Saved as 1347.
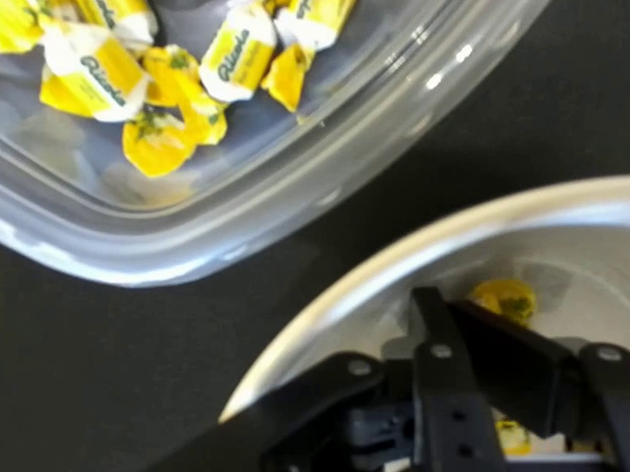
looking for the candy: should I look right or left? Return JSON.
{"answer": "left"}
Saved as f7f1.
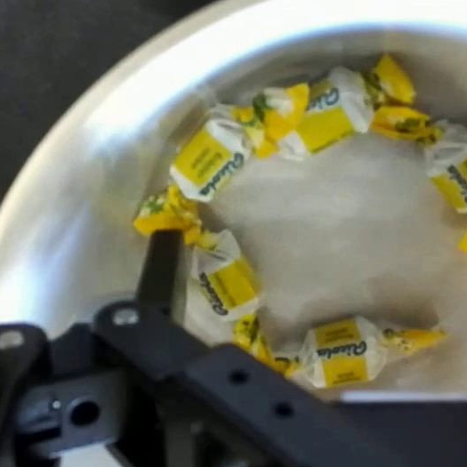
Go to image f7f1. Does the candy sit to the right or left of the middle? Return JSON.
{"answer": "right"}
